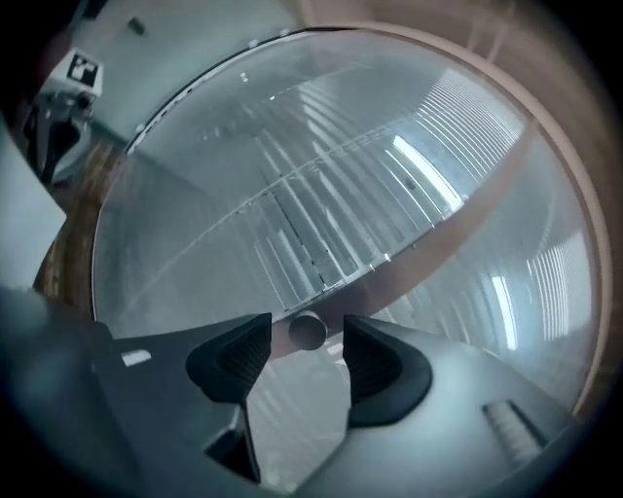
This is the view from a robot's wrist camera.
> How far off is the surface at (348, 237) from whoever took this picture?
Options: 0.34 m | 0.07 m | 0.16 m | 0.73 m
0.16 m
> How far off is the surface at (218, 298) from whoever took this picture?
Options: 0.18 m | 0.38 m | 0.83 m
0.18 m
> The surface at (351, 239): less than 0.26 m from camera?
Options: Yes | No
Yes
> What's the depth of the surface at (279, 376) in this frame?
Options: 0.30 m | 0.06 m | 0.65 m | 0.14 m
0.14 m
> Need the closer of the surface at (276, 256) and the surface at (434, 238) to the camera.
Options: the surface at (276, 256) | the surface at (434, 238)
the surface at (434, 238)
